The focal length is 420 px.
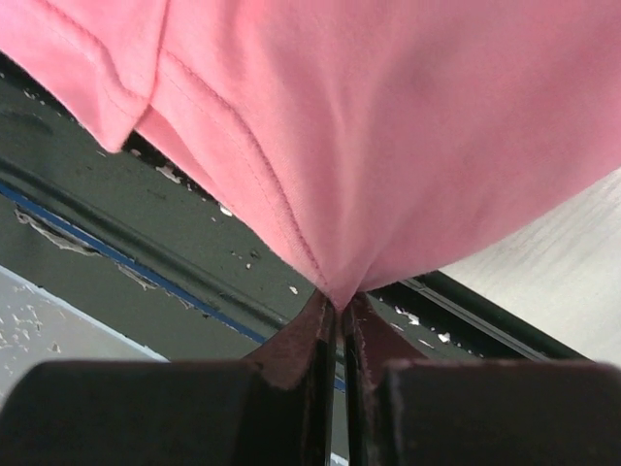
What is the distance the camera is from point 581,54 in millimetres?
95

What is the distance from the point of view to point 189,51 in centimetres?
12.5

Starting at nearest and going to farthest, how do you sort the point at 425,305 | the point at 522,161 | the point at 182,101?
the point at 522,161, the point at 182,101, the point at 425,305

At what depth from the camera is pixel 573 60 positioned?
0.10m

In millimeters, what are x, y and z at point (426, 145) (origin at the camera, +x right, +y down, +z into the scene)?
(33, -25, 118)

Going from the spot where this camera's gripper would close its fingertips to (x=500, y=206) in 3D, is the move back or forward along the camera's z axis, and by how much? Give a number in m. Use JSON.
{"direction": "back", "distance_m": 0.027}

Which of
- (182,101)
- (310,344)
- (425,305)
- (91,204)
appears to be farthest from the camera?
(91,204)

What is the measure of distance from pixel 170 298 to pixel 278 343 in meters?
0.13

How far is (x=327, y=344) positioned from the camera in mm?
89

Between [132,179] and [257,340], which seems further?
[257,340]

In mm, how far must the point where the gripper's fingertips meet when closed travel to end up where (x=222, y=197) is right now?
53

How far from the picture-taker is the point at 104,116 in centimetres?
14.5

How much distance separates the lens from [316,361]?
77mm

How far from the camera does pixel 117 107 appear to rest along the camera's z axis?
0.460 feet

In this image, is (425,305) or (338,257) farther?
(425,305)

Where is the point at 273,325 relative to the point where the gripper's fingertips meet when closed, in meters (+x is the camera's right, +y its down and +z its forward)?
(-0.028, 0.024, 0.046)

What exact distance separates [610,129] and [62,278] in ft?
0.81

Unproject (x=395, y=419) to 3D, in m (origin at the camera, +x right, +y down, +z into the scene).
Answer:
(0.006, 0.014, 0.031)

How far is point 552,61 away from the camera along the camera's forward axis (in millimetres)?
98

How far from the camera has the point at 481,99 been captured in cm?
10.9

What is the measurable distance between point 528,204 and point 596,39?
1.80 inches

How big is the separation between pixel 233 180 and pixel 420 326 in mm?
92

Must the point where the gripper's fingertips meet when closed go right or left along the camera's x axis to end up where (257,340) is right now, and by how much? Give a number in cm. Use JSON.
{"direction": "left", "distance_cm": 3.6}

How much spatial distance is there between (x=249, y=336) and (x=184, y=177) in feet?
0.27

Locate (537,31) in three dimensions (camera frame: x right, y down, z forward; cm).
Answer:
(5.4, -4.8, 9.6)

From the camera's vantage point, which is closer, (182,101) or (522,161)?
(522,161)

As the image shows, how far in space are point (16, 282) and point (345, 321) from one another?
227 millimetres
